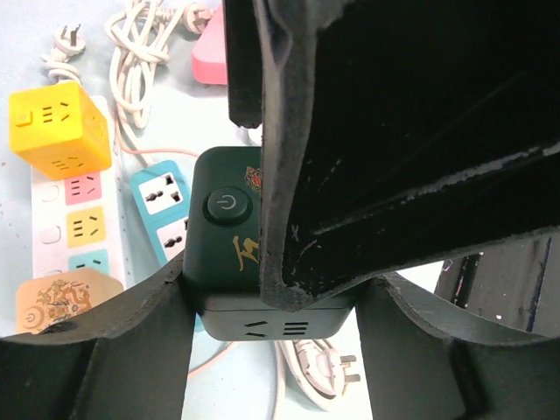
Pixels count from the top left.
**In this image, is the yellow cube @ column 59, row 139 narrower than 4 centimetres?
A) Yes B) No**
B)

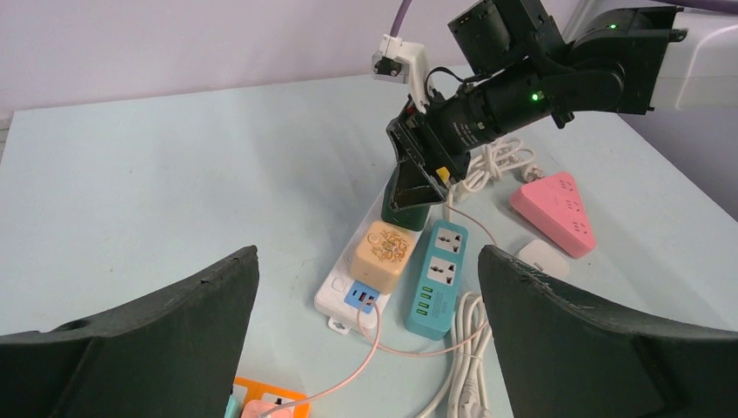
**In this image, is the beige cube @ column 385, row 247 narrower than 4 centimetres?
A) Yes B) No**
B)

